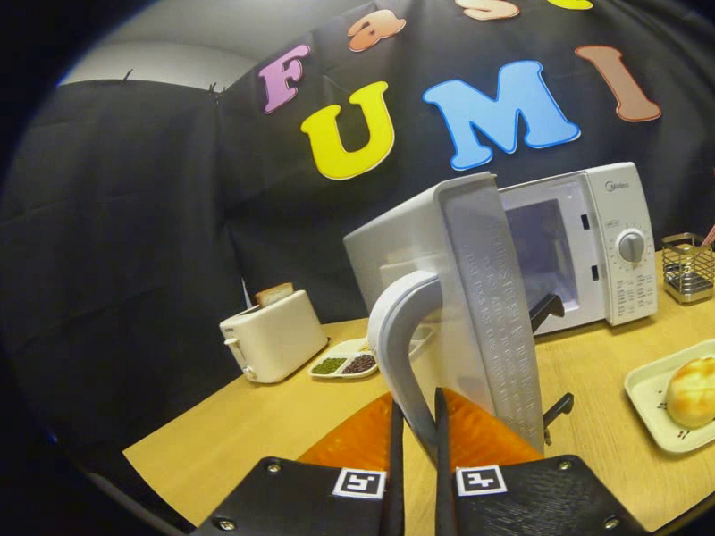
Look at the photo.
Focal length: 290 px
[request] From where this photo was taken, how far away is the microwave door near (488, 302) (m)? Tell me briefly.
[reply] The depth is 0.107 m.
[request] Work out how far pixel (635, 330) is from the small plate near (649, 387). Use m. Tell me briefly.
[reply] Looks like 0.138 m.
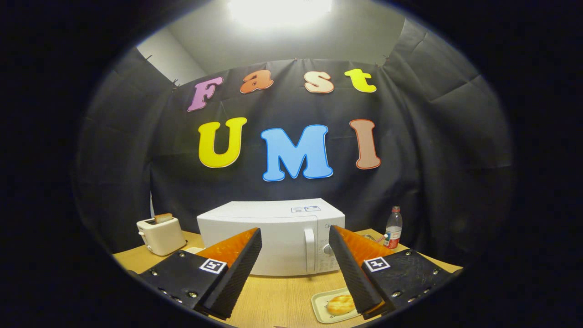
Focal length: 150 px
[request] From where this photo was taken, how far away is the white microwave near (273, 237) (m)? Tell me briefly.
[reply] The depth is 0.329 m.
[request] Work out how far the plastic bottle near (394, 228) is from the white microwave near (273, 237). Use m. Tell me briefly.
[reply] Looks like 0.394 m.
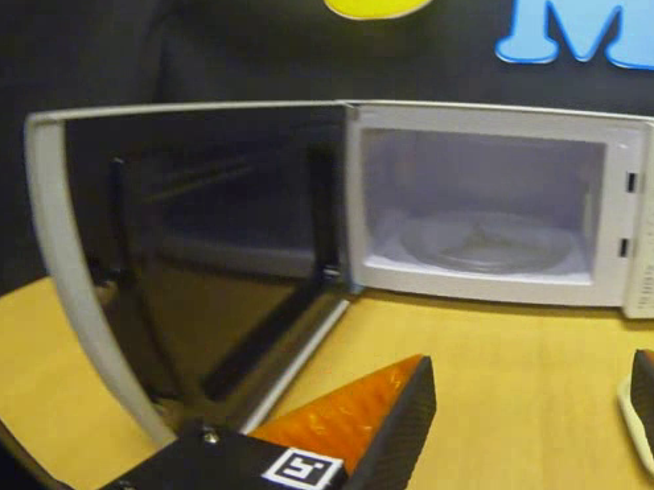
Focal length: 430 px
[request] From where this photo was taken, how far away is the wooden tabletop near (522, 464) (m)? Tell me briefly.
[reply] The depth is 0.237 m.
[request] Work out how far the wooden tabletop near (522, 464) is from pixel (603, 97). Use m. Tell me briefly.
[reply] Looks like 0.649 m.
